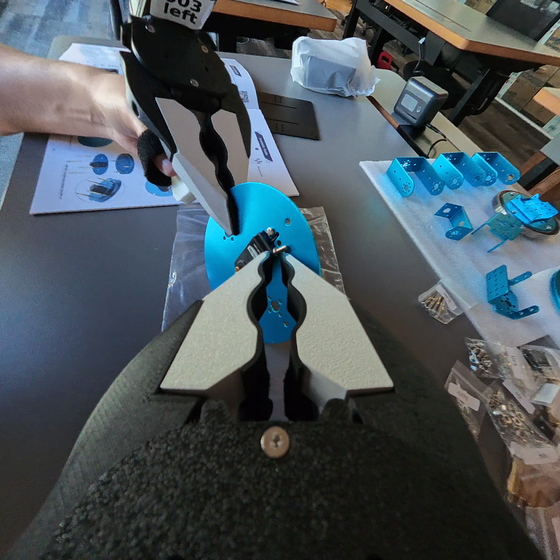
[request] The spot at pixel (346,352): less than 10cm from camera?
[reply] Yes.
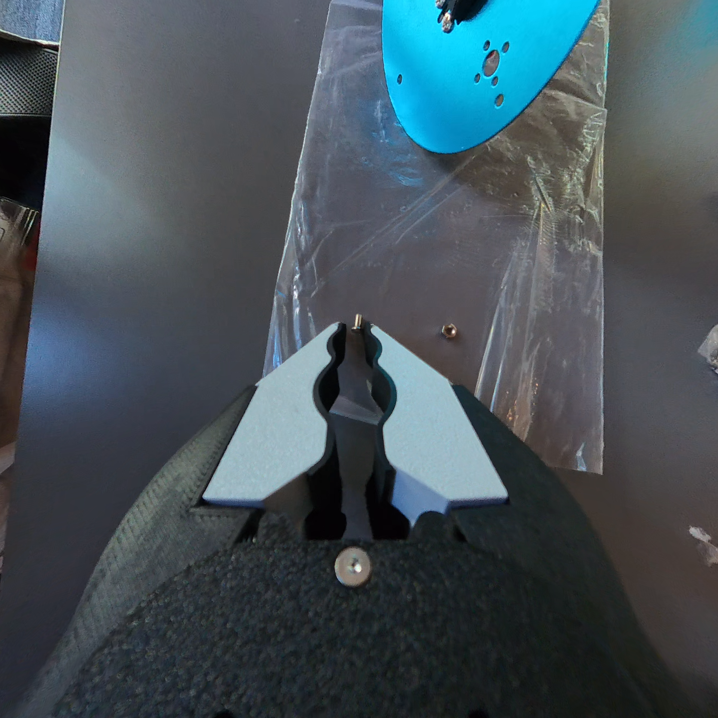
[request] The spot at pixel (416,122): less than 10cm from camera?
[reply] No.
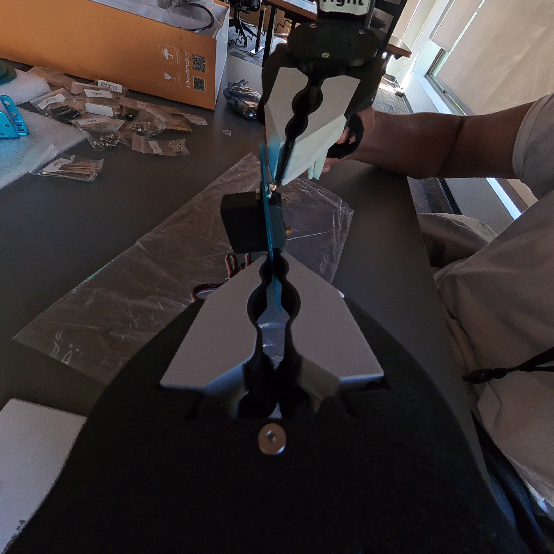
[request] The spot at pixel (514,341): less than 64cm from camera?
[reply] Yes.
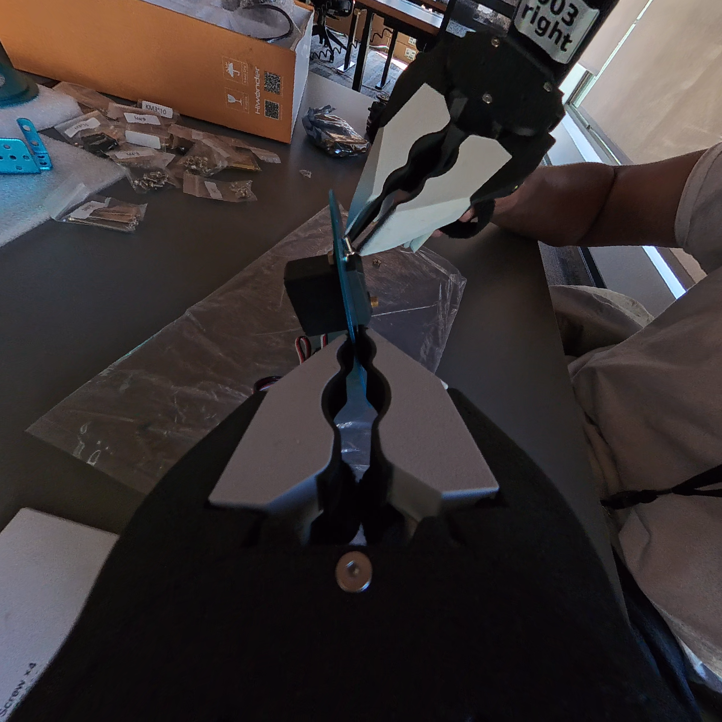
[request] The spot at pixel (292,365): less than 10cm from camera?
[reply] No.
